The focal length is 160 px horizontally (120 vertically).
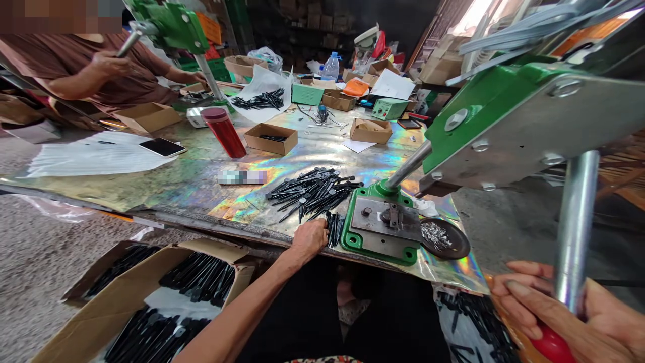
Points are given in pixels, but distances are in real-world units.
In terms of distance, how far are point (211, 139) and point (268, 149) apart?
0.241 meters

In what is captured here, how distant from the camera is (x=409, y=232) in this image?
0.342 meters

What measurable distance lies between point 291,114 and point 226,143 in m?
0.450

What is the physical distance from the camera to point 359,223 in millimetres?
349

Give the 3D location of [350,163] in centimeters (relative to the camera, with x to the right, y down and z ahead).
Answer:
(11.3, -8.6, 55.8)

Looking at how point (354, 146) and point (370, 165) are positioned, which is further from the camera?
point (354, 146)

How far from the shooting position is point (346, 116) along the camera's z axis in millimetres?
824

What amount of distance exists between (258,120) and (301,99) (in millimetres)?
315

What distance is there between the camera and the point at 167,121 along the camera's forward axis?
631mm

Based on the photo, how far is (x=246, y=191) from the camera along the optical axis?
1.454ft

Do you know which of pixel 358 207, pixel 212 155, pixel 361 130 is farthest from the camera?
pixel 361 130

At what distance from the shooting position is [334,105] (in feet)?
2.776

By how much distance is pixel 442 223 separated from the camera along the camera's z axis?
0.411 meters

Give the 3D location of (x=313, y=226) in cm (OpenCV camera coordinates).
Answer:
(-0.8, 11.3, 30.4)

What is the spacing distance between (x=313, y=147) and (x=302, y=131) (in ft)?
0.483

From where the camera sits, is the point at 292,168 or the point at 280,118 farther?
the point at 280,118

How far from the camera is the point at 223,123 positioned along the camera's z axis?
42.9 centimetres

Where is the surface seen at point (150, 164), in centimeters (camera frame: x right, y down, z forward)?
(-51.0, -6.9, 48.3)

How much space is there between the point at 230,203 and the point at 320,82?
102.8 centimetres

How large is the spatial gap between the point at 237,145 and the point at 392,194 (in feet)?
1.666

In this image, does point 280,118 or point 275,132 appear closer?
point 275,132

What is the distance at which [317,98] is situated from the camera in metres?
0.844

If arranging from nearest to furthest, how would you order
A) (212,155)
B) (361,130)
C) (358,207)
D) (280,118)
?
1. (358,207)
2. (212,155)
3. (361,130)
4. (280,118)
